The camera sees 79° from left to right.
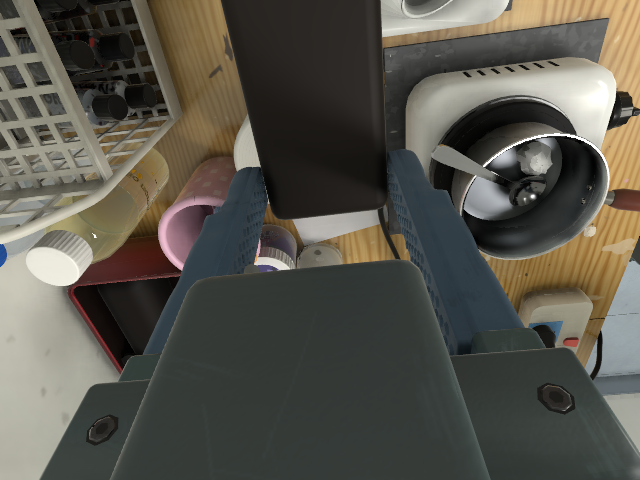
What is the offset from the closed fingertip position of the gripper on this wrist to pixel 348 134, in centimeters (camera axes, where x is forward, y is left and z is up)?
(-1.9, -0.8, 1.3)

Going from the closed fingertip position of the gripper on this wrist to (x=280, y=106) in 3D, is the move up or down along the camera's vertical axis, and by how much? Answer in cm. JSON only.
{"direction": "up", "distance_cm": 2.1}

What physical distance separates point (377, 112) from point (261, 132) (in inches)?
1.73

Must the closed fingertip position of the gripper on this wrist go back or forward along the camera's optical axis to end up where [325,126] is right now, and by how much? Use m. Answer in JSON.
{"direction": "back", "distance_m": 0.021}

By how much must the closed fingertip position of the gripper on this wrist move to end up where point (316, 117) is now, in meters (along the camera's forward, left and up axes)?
(-0.023, 0.004, 0.018)

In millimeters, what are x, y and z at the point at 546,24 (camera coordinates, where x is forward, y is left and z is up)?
(318, -184, 175)

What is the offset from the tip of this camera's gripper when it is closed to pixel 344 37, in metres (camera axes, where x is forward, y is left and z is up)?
(-0.038, -0.006, 0.040)

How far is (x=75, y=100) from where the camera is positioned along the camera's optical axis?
0.697ft

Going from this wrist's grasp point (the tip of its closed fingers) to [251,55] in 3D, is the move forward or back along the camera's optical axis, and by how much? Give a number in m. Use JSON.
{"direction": "back", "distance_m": 0.035}

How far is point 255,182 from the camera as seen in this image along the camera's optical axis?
15.1cm

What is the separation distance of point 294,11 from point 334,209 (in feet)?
0.24

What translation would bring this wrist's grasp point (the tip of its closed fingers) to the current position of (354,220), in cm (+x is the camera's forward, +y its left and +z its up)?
(25.6, -3.5, -0.6)

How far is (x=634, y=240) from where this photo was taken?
1.442 ft

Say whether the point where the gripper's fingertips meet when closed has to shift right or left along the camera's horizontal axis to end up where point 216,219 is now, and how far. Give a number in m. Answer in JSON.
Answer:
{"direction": "left", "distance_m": 0.037}

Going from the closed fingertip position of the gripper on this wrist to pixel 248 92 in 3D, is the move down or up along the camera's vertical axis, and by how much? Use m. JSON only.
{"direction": "up", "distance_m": 0.026}

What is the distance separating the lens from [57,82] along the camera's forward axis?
0.20 m

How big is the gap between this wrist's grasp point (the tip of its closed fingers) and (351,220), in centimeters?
25.8

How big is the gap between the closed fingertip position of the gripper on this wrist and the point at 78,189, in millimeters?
159

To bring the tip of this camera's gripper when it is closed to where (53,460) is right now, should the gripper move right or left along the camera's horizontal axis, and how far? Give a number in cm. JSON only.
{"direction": "left", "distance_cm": 4.1}

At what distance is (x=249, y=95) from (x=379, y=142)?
51mm
